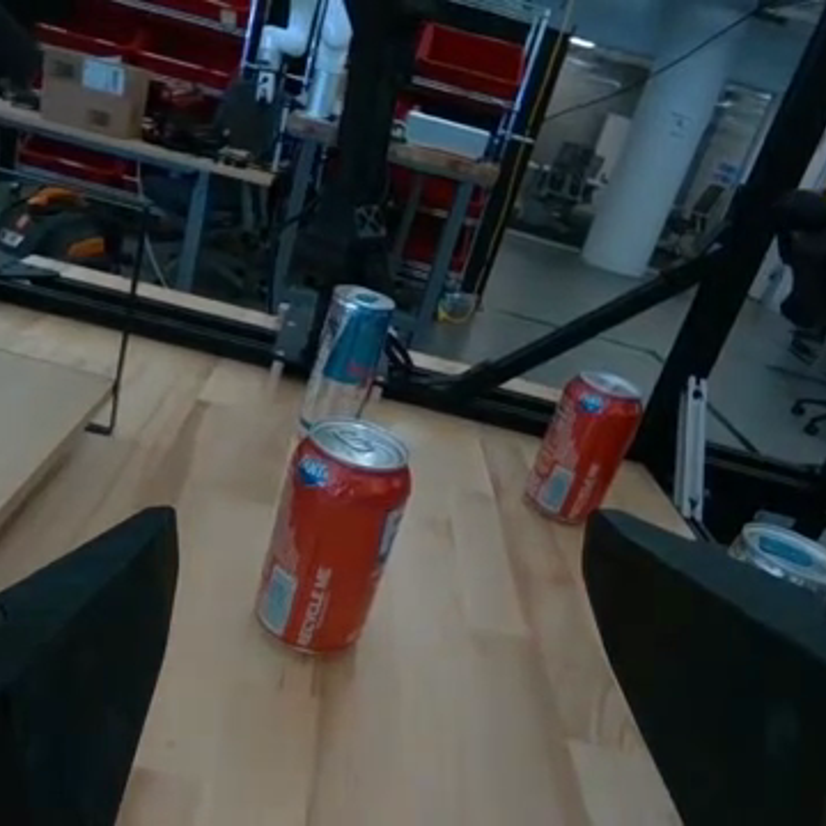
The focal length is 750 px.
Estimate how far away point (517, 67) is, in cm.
350.1
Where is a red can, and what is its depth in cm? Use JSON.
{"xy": [602, 404], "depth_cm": 59.0}
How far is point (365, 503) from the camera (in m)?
0.369
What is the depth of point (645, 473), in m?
0.790
